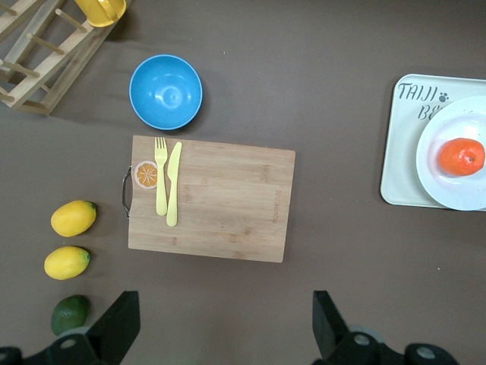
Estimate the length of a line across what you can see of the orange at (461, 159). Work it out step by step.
Real size: about 7.5 cm
Edges: (461, 138), (461, 176)
Apparent size = 176 - 138 = 38 px
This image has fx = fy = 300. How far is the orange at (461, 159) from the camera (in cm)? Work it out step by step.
Distance = focal length * real size / apparent size = 300 * 7.5 / 38 = 59.2 cm
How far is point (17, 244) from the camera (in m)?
0.63
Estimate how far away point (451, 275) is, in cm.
64.4
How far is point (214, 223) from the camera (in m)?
0.61
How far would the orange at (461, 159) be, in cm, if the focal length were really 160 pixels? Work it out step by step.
Distance = focal length * real size / apparent size = 160 * 7.5 / 38 = 31.6 cm
